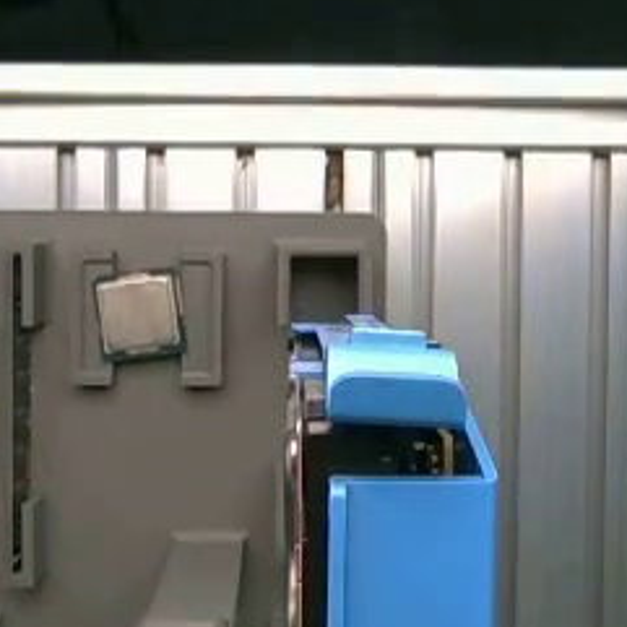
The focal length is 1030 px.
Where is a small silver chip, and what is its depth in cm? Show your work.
Location: (136, 313)
Opposite edges: (134, 273), (143, 356)
Size in pixels = √((143 - 134)² + (356 - 273)²) = 83 px
True size ≈ 3.6 cm
Distance = focal length × true size / size in pixels = 1030 × 3.6 / 83 = 44.7 cm
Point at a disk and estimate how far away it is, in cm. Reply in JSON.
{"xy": [308, 545], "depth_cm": 11.9}
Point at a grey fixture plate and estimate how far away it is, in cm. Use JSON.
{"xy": [66, 508], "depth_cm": 45.4}
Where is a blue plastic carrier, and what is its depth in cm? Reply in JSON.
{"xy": [409, 545], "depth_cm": 11.4}
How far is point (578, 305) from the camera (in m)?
0.465
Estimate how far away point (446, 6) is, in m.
1.291
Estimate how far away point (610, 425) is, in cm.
46.6
